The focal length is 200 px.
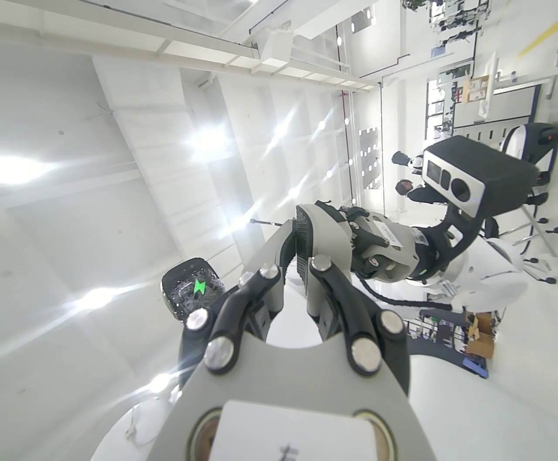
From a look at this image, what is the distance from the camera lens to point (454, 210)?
188 mm

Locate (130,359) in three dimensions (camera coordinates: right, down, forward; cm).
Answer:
(-371.3, 323.8, 436.5)

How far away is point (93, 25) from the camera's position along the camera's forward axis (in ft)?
9.770

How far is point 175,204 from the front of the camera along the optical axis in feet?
15.798

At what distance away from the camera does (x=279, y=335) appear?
0.371 m

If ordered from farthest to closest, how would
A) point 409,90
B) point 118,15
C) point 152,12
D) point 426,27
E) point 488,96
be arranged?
1. point 409,90
2. point 426,27
3. point 152,12
4. point 118,15
5. point 488,96

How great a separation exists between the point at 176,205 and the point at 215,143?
6.241 ft

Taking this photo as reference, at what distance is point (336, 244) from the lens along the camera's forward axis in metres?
0.100

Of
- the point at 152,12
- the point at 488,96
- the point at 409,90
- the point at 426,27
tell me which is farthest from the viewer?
the point at 409,90

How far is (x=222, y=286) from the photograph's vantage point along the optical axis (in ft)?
2.074

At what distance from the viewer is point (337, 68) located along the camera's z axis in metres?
6.165

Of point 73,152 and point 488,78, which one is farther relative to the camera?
point 73,152

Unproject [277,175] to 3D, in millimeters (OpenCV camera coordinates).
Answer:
(-543, -1223, 5921)

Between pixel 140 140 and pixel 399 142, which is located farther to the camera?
pixel 399 142

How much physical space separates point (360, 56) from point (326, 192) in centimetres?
429.7

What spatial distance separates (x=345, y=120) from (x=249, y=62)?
3998 millimetres

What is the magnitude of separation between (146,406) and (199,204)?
5.406 m

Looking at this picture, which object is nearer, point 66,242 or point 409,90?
point 66,242

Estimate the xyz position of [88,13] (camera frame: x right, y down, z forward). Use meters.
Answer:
(-3.117, -3.034, 2.861)

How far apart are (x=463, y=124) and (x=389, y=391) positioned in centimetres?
375.0

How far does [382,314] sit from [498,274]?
9.98 inches

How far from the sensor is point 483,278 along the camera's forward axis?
0.222 m

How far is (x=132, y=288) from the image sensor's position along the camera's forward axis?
4280mm
